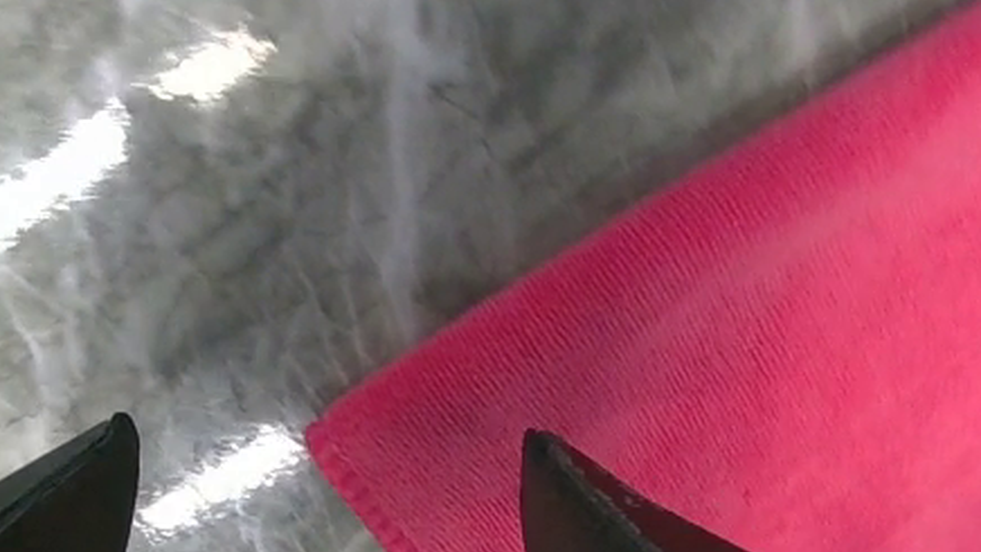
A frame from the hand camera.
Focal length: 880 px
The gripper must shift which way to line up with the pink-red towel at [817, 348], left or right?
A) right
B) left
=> A) right
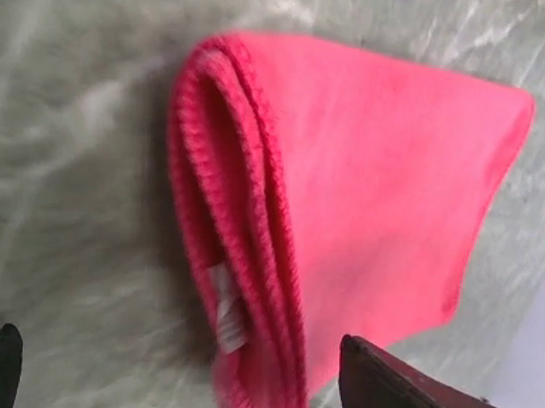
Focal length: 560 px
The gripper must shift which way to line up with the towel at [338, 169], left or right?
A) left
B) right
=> B) right
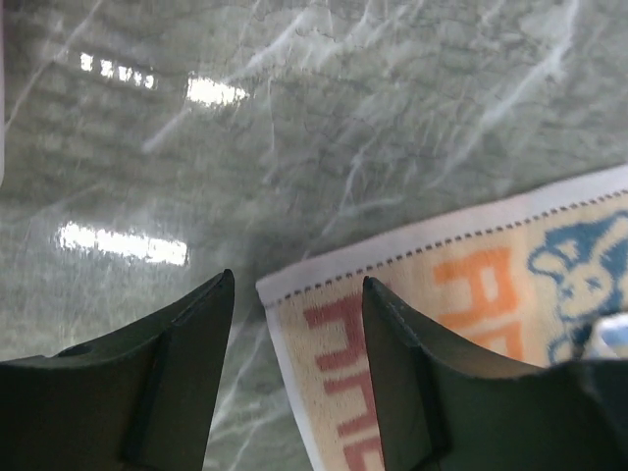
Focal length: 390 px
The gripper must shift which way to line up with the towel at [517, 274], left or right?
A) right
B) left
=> A) right
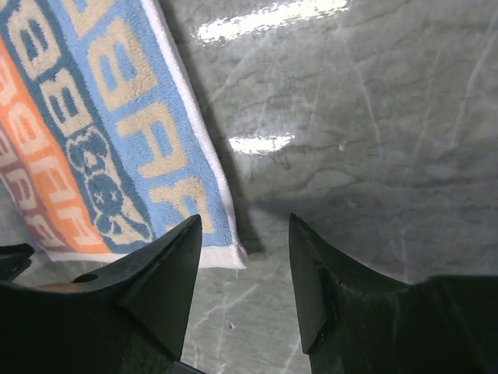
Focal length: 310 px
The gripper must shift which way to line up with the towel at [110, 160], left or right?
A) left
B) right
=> A) left
